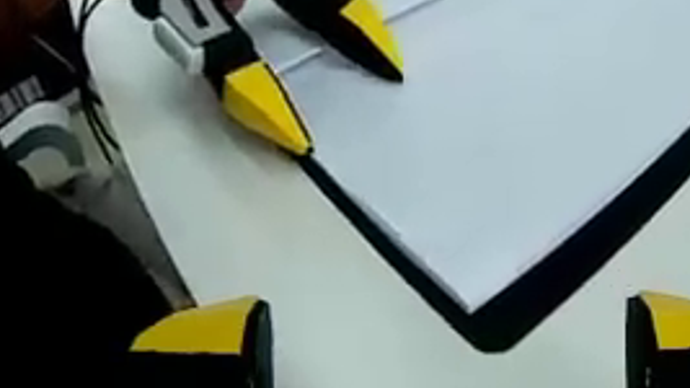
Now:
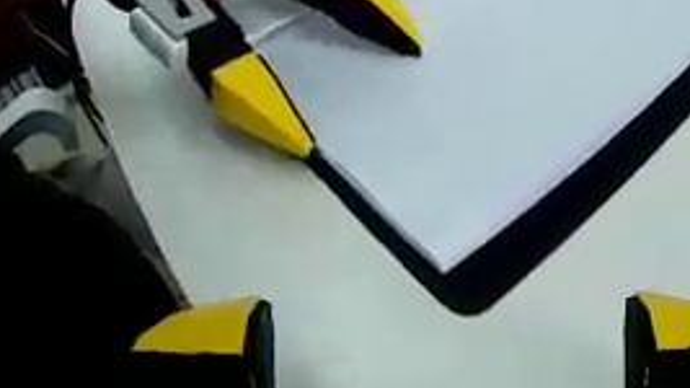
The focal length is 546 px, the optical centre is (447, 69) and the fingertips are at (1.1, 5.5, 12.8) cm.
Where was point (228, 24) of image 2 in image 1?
[241, 35]
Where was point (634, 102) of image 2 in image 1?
[650, 148]
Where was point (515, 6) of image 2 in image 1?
[531, 49]
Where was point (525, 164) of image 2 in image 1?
[546, 207]
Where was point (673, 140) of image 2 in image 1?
[687, 187]
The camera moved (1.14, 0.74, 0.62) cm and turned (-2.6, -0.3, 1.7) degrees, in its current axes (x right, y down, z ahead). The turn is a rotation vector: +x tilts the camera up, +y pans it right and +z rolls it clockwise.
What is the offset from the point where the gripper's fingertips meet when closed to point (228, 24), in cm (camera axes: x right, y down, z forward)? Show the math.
In image 1: (241, 35)
Lens distortion: too large to triangulate
Depth ≈ 21.2 cm
Right of the camera ≈ -9.0 cm
Down from the camera ≈ -1.9 cm
From the fingertips = (right, down, depth) - fingertips = (-9.0, -1.9, 21.2) - (1.1, 5.5, 12.8) = (-10.1, -7.4, 8.4) cm
Would closing now pinch that exact spot? no
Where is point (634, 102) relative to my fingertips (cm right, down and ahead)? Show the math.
In image 1: (650, 148)
Lens distortion: too large to triangulate
Depth ≈ 20.9 cm
Right of the camera ≈ 7.5 cm
Down from the camera ≈ 1.3 cm
From the fingertips = (right, down, depth) - fingertips = (7.5, 1.3, 20.9) - (1.1, 5.5, 12.8) = (6.4, -4.2, 8.1) cm
Would closing now pinch that exact spot? no
